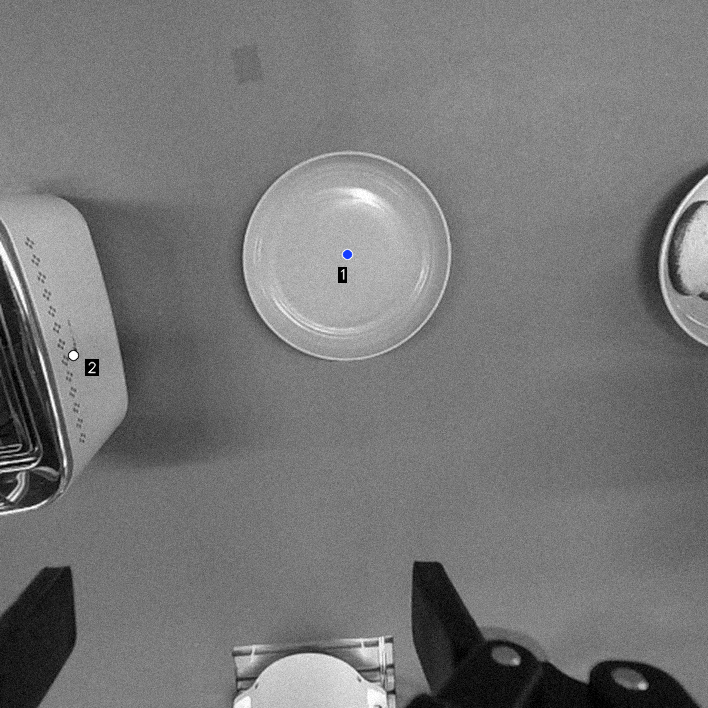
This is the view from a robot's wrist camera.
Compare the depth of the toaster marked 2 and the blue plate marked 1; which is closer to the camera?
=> the toaster
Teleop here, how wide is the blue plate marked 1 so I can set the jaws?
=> 199 mm
